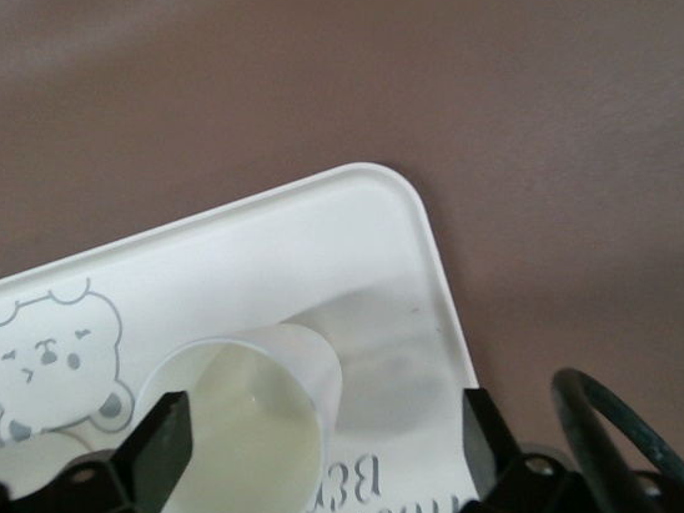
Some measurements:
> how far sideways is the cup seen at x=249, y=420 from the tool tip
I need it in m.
0.042 m to the left
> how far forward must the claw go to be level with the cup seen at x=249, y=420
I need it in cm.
6.8 cm
